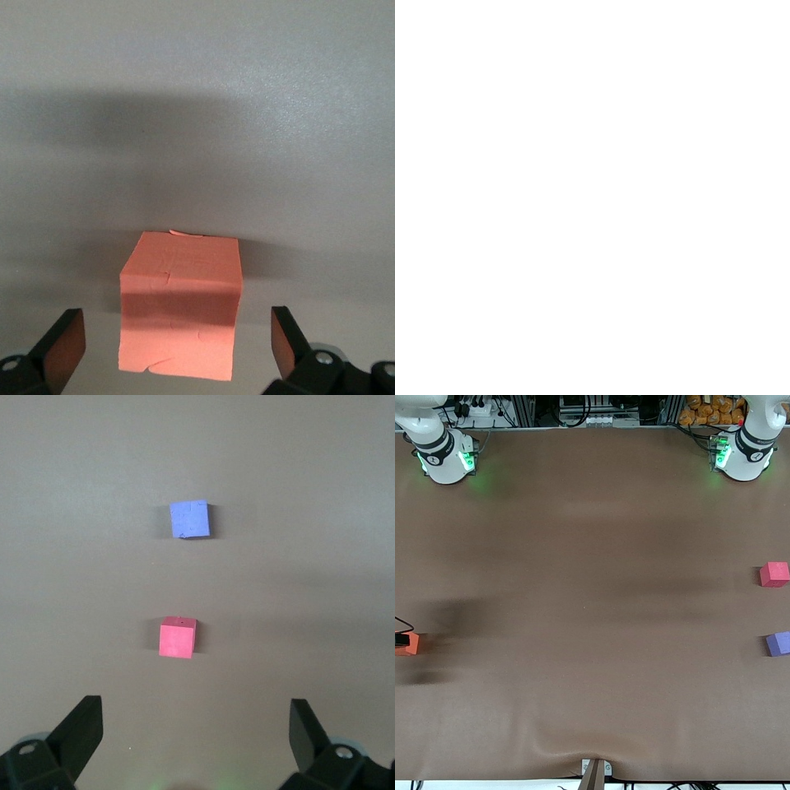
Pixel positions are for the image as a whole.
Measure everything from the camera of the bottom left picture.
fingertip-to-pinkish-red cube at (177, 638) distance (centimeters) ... 42
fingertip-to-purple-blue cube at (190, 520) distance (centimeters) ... 42
